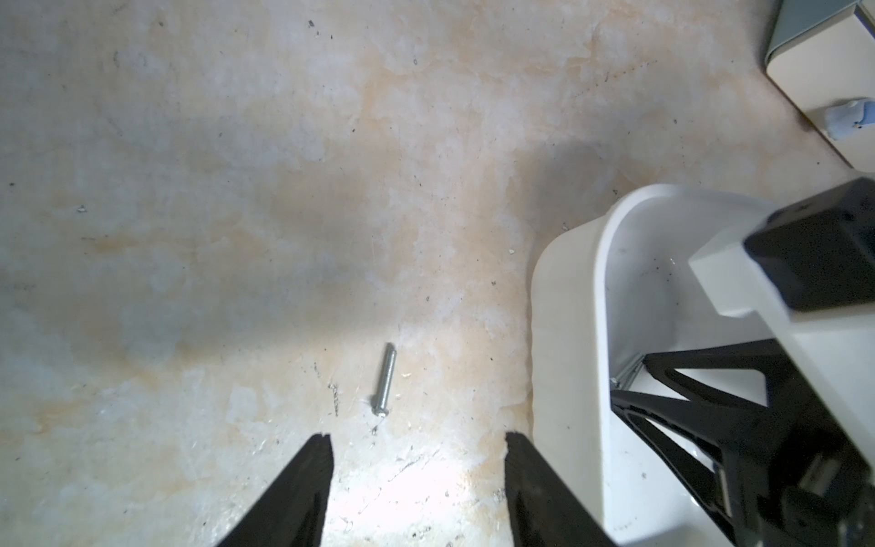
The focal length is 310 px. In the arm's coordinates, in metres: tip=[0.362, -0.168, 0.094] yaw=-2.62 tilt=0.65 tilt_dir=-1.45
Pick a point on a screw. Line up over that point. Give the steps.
Screw: at (381, 399)
Spot straight below the gripper: (387, 388)
Error right in the picture ≈ -0.003 m
Error up in the picture ≈ -0.006 m
Picture right, in the arm's axes = (cos(yaw), sin(yaw)) = (cos(-2.62), sin(-2.62)) = (-0.867, -0.498)
Picture up, in the arm's axes = (-sin(yaw), cos(yaw)) = (0.498, -0.867)
Move = error right × picture right + error up × picture up = -0.003 × (-0.867, -0.498) + (-0.006) × (0.498, -0.867) = (0.000, 0.007) m
Target = tip + move = (0.362, -0.168) + (0.000, 0.007) = (0.362, -0.161) m
Length of the move = √(0.000² + 0.007²) = 0.007 m
Lined up before moving (within 0.02 m)? 0.007 < 0.02, so yes
